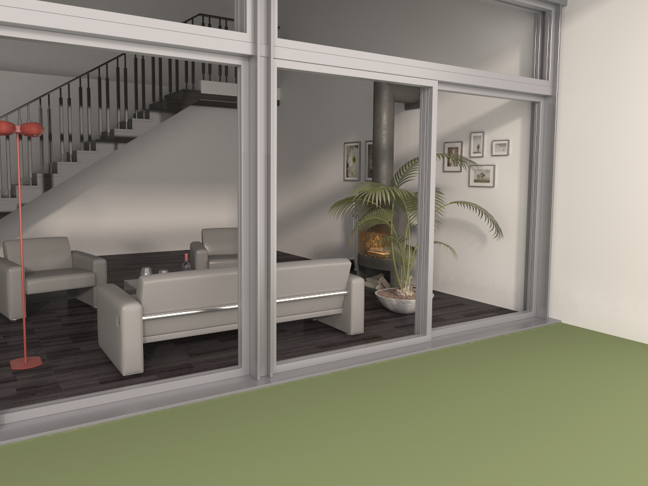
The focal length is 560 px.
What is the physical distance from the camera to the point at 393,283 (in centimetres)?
675

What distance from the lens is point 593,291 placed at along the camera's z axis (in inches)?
207

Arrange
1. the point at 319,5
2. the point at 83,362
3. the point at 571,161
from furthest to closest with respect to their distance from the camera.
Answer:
the point at 319,5
the point at 571,161
the point at 83,362

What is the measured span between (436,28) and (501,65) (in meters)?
1.18

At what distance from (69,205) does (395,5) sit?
6.14 meters

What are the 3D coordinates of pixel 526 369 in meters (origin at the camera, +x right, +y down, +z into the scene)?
(1.51, 1.11, 4.18)

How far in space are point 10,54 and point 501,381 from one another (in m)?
9.60

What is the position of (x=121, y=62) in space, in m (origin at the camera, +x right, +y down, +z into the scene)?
(-3.84, -3.01, 10.61)

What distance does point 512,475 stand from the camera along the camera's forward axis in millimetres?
2704

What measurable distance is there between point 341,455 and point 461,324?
2545 millimetres

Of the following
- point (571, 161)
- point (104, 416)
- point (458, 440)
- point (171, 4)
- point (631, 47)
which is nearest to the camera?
point (458, 440)

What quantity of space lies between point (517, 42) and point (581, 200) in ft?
5.94

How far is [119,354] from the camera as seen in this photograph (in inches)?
154

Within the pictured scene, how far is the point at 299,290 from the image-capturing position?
468 centimetres

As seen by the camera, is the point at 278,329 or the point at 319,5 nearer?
the point at 278,329

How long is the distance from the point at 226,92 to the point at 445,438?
781 centimetres

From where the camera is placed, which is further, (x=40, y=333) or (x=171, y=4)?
(x=171, y=4)

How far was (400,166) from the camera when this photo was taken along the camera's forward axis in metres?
7.50

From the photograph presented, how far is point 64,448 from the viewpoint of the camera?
2922mm

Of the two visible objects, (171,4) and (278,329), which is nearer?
(278,329)

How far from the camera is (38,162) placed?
9.09 metres

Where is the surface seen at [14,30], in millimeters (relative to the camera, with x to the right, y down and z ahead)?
(-1677, -1032, 3036)

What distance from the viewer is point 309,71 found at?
398 cm
